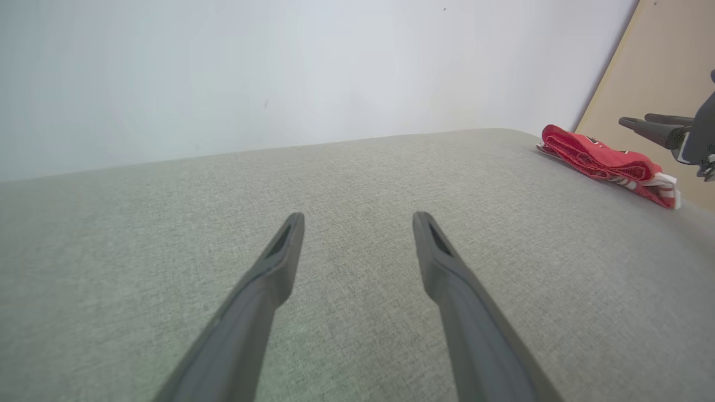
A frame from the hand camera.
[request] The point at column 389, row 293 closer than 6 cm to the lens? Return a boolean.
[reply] false
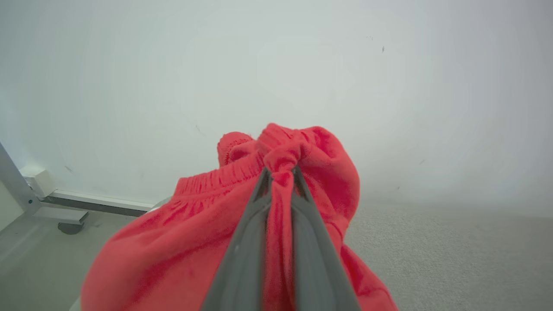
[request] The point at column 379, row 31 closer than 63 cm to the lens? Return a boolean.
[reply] true
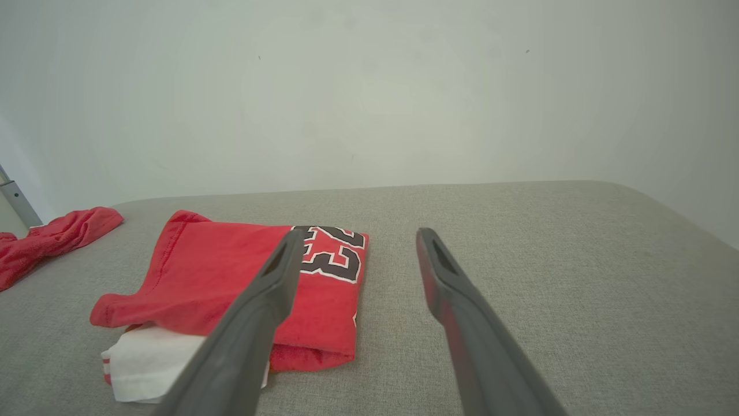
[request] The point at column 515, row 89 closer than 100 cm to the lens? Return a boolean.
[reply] true
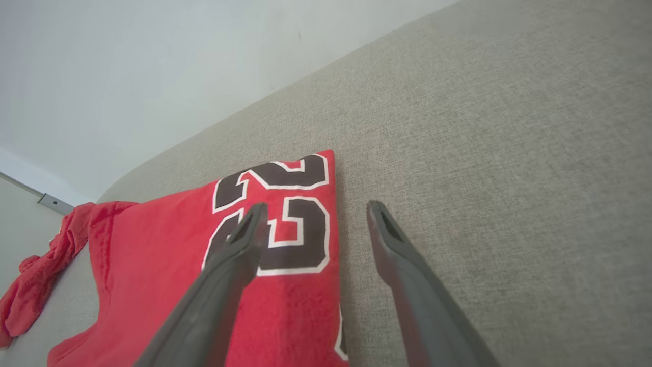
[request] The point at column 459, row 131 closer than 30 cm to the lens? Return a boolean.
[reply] true
